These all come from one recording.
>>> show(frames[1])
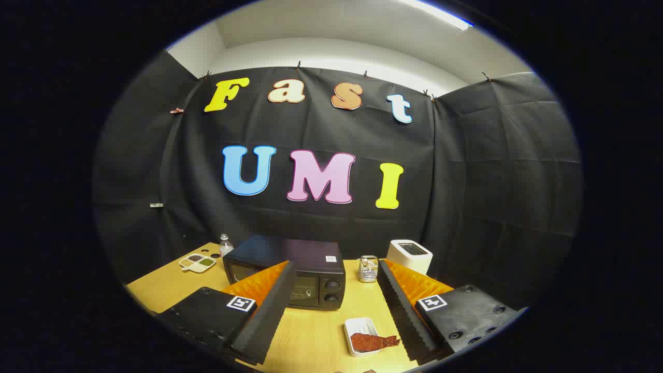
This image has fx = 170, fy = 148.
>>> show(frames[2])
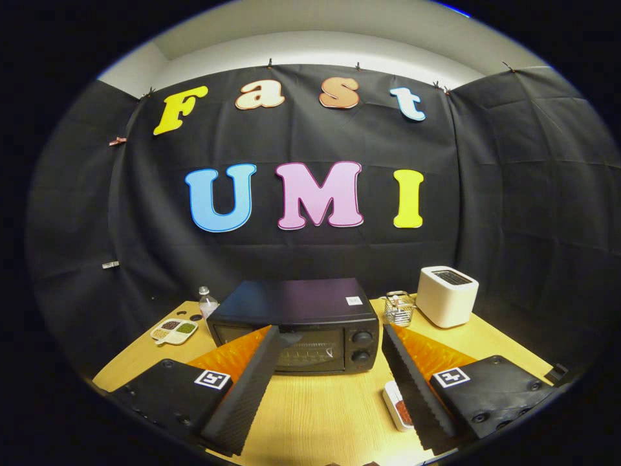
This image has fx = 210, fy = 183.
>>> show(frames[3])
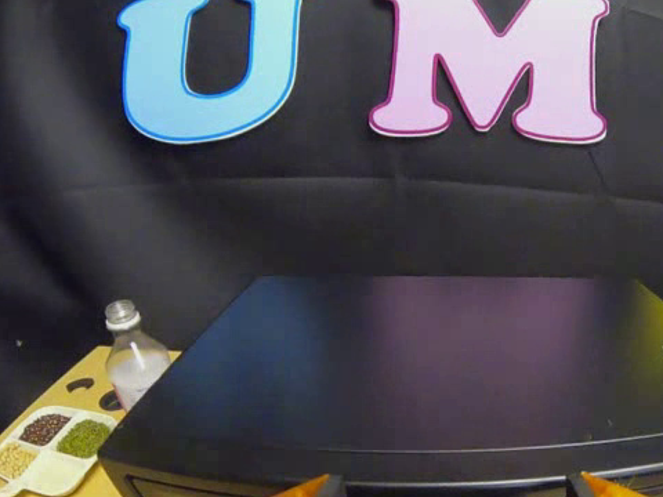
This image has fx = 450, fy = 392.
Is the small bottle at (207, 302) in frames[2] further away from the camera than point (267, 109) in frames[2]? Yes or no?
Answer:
no
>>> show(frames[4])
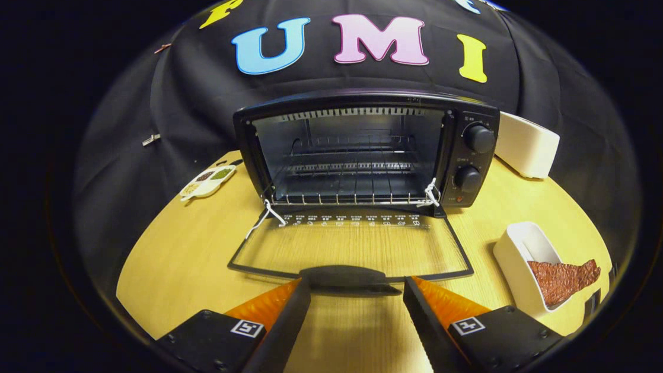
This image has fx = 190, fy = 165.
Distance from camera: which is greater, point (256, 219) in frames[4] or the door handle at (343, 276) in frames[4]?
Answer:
point (256, 219) in frames[4]
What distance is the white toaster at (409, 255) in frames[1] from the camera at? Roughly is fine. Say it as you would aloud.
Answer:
fifty-one centimetres
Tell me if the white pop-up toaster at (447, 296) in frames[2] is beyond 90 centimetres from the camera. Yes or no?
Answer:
no
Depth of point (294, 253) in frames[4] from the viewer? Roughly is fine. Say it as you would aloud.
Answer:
twenty-five centimetres
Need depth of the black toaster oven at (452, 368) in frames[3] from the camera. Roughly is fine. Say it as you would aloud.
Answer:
twenty centimetres
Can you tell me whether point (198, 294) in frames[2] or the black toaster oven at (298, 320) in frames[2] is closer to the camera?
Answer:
the black toaster oven at (298, 320) in frames[2]
